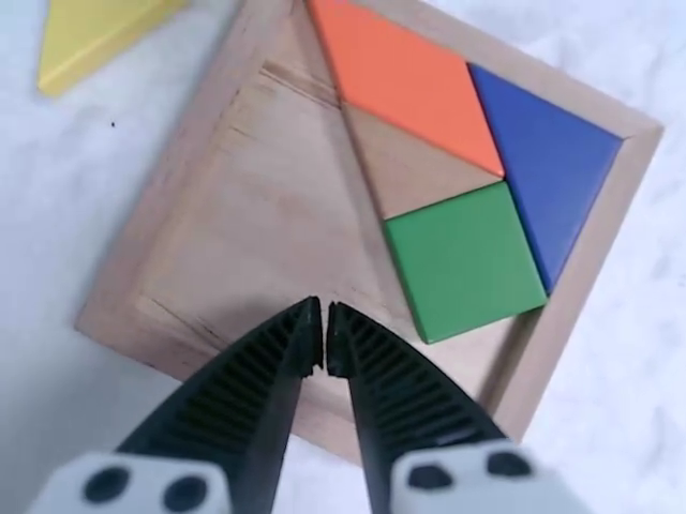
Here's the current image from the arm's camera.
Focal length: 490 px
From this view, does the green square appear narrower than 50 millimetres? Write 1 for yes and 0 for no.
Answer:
1
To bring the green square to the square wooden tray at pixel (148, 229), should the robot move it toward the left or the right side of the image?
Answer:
left
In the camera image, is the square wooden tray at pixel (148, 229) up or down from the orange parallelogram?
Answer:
down
